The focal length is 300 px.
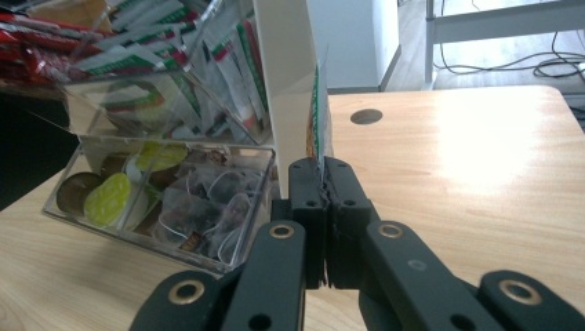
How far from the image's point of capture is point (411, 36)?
2.625 m

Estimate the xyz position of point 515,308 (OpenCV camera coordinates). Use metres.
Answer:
(0.035, 0.023, 0.047)

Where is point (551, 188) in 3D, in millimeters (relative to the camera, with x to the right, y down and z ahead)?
(247, 22, 283)

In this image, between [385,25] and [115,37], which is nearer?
[115,37]

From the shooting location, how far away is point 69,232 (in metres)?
0.409

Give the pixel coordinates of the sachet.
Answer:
(315, 117)

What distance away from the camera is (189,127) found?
23.3 centimetres

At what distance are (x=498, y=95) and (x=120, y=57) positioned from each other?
1.564ft

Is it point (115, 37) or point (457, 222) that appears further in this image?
point (457, 222)

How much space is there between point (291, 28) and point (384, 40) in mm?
1930

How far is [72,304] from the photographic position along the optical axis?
0.307m

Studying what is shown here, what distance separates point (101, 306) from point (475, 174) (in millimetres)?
408

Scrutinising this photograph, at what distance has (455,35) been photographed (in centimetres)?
163.2

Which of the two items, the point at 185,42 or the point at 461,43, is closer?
the point at 185,42

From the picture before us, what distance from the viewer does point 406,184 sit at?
0.333m

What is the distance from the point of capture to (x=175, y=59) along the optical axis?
6.44 inches

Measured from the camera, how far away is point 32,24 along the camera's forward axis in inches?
7.69

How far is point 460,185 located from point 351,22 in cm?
162.1
